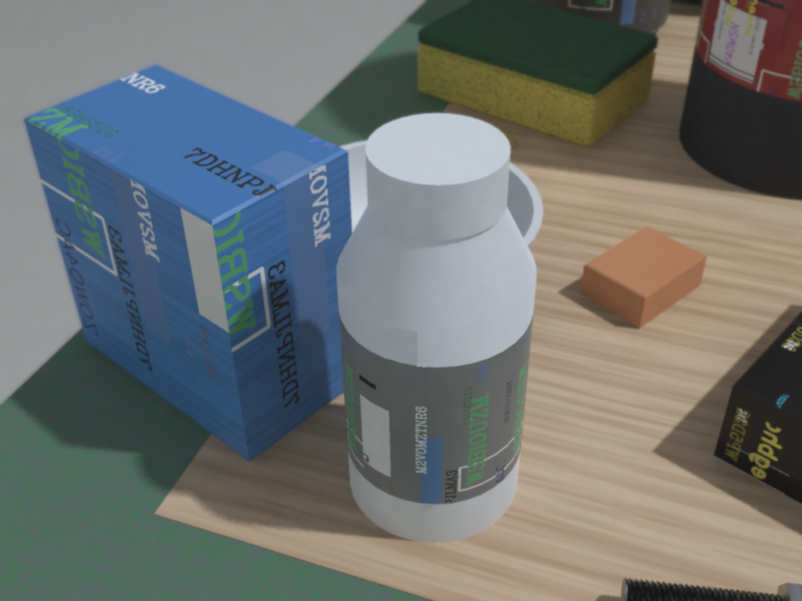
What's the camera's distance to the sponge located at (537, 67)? ~39.5 cm.
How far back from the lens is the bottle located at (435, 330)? ~20.2 cm.
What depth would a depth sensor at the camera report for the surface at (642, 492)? ~25.7 cm.
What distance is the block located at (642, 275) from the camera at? ~31.1 cm.
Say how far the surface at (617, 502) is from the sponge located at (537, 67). ~20.3 cm.
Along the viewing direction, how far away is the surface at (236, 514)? ~25.3 cm.
